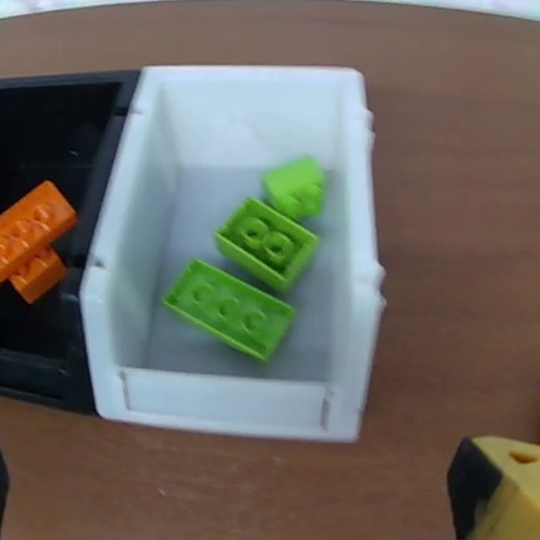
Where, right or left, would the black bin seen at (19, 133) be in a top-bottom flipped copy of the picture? left
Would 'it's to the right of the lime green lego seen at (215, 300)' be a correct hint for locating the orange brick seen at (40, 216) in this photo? no
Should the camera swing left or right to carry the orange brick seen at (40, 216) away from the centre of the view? right
